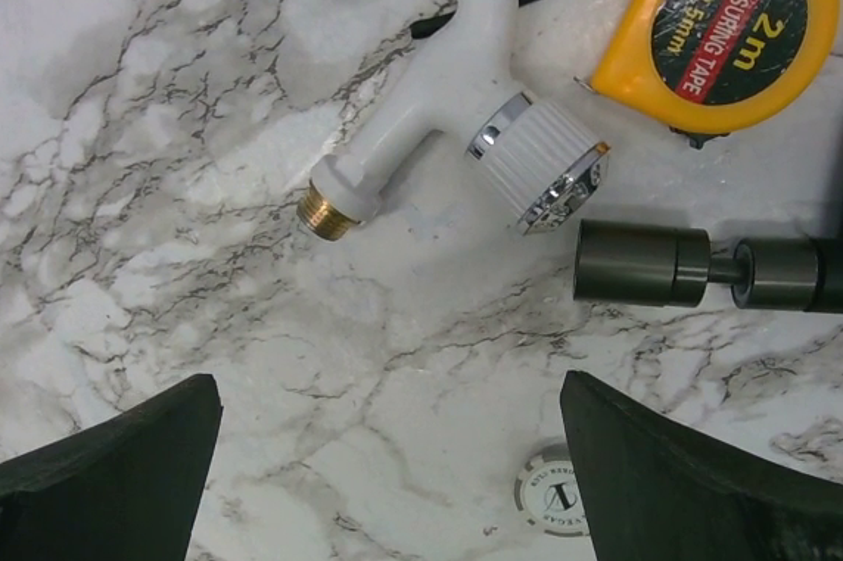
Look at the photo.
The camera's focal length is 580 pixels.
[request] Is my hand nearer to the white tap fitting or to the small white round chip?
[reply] the white tap fitting
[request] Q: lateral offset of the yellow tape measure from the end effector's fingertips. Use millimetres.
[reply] right 93 millimeters
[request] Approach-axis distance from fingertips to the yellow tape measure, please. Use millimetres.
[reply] approx. 83 millimeters
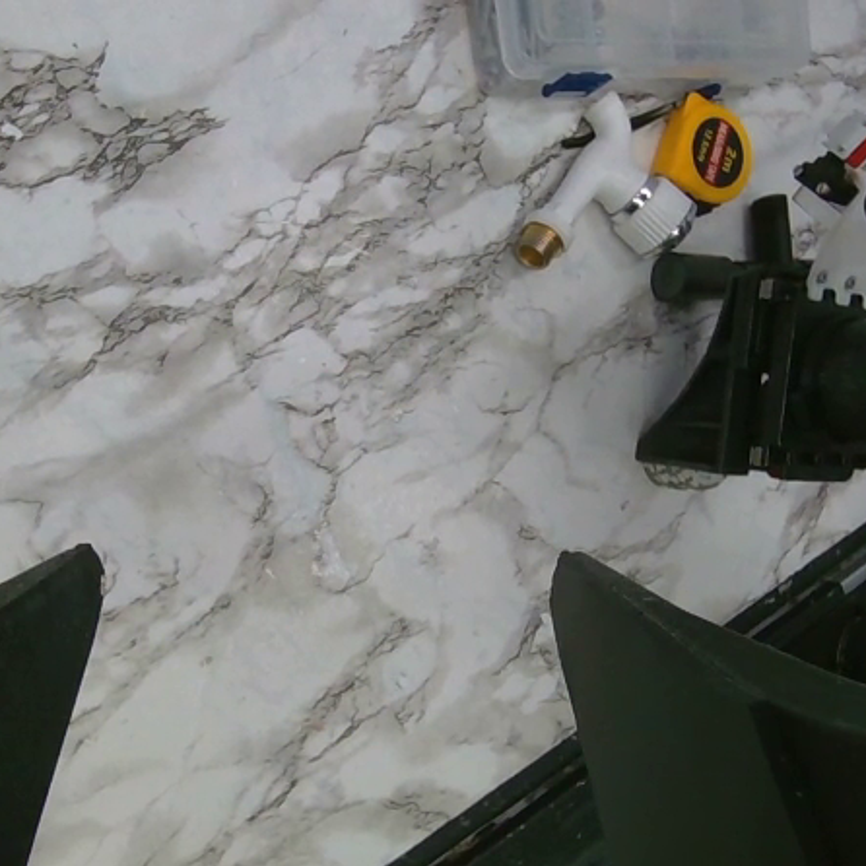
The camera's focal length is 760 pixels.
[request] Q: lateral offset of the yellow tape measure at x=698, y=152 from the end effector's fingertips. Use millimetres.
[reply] right 203 millimeters
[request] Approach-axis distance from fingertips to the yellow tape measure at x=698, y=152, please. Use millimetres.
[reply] approx. 338 millimeters
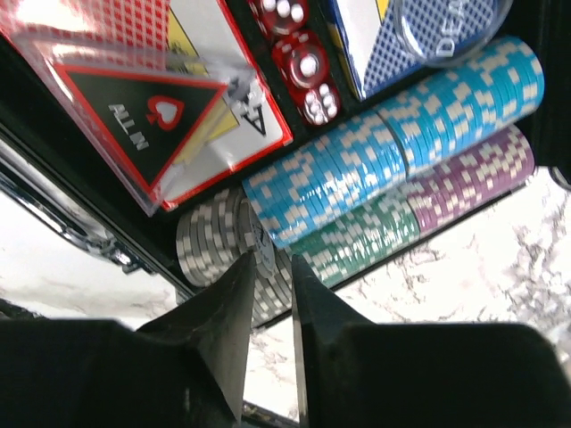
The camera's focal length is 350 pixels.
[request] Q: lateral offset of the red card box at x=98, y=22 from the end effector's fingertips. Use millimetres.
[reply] left 52 millimeters
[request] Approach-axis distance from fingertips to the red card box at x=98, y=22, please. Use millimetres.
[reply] approx. 33 millimeters
